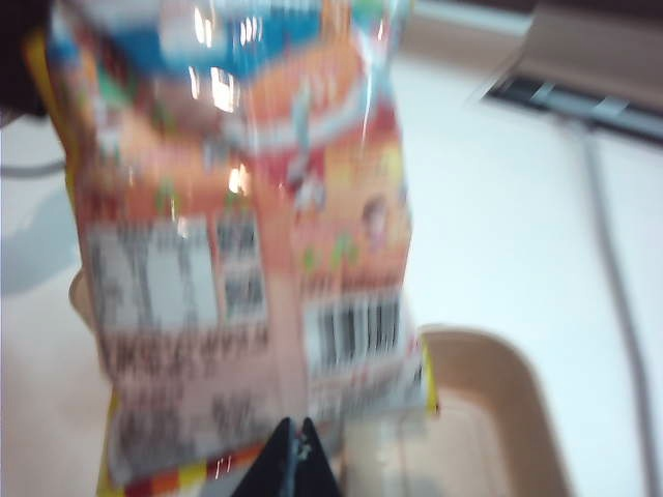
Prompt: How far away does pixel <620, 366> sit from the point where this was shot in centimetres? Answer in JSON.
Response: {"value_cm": 31}

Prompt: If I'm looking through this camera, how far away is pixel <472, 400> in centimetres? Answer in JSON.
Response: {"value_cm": 30}

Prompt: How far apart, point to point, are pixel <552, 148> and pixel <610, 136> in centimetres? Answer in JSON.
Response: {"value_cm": 6}

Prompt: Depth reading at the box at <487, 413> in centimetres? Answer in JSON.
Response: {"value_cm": 29}

